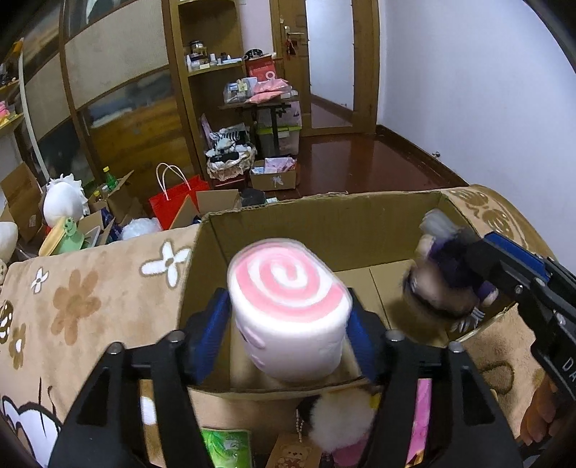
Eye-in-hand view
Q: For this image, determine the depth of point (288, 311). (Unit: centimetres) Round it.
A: 9 centimetres
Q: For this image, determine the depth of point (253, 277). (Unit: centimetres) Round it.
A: 10 centimetres
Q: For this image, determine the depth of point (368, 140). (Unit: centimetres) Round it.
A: 179 centimetres
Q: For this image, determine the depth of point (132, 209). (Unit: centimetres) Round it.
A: 94 centimetres
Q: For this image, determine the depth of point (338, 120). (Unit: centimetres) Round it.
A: 178 centimetres
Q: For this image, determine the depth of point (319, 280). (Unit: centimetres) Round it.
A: 11 centimetres
